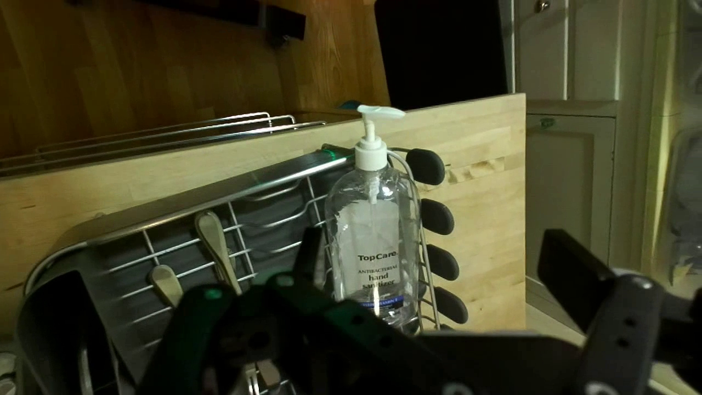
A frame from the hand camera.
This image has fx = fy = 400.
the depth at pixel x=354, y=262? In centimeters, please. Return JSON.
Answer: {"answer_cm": 41}
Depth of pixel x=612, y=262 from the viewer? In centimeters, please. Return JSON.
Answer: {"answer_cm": 97}
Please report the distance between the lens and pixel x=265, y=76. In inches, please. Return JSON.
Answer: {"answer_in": 51}
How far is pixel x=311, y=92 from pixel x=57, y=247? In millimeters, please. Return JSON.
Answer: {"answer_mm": 1126}
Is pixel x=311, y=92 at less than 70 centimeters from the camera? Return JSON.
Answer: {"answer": false}
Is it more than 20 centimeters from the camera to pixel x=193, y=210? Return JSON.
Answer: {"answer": true}
